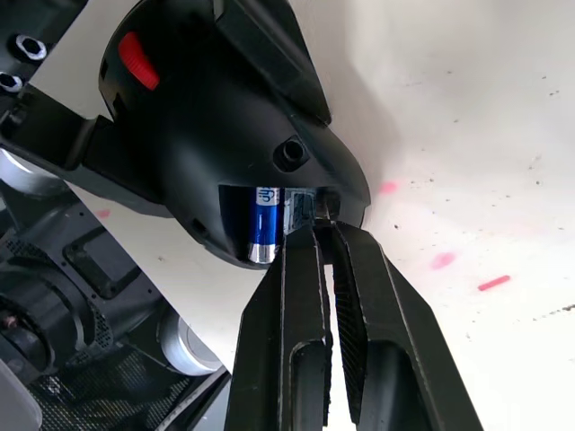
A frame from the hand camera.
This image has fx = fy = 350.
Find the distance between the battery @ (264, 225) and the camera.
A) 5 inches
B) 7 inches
A
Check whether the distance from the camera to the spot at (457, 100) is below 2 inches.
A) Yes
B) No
B
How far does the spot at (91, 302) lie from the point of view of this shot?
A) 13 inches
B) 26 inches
A
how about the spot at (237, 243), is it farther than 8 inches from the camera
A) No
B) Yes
A
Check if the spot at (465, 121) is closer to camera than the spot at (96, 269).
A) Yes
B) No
A
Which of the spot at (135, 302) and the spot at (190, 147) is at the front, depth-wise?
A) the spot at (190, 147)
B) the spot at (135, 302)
A
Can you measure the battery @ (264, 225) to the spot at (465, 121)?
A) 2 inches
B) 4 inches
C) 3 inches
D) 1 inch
C
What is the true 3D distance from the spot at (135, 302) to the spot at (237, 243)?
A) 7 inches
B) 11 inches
B
